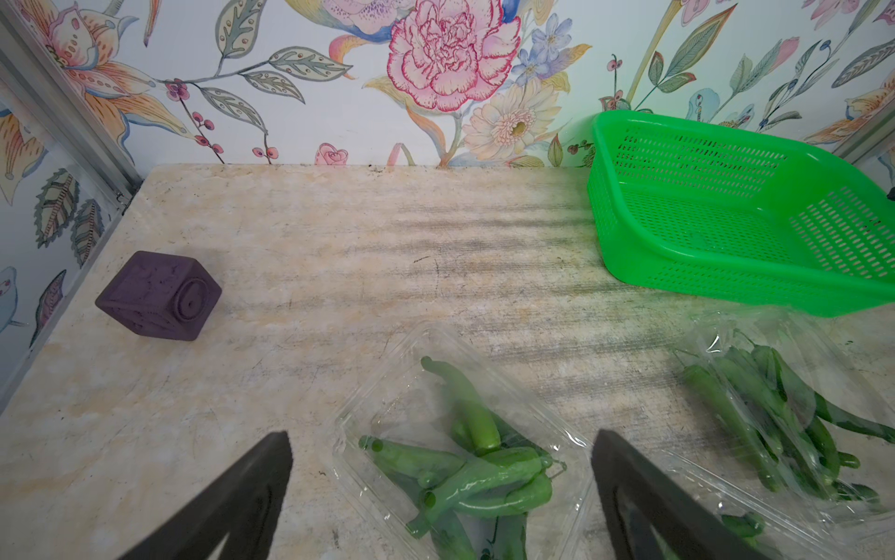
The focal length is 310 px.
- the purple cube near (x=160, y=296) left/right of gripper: left
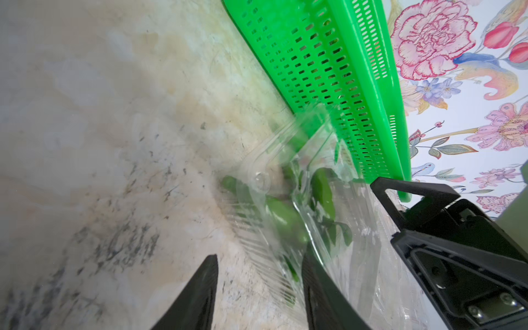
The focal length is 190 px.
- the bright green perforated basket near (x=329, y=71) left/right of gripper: right
